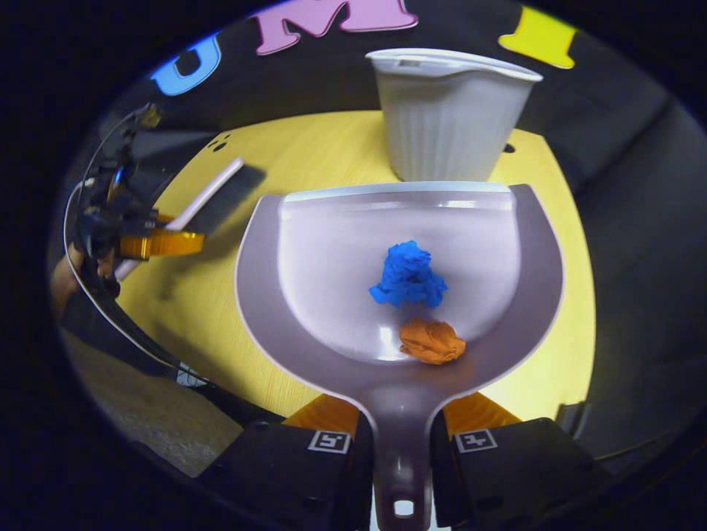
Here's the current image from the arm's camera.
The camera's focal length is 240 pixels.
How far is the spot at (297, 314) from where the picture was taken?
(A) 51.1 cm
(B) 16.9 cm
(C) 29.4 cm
(B) 16.9 cm
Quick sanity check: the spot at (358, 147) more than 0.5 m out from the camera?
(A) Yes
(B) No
(B) No
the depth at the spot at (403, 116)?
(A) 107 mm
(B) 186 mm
(B) 186 mm
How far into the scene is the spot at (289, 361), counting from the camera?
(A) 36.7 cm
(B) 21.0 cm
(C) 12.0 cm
(C) 12.0 cm
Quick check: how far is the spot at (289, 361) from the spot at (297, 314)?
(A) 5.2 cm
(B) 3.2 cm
(A) 5.2 cm
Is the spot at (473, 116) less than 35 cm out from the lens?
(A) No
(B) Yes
(B) Yes
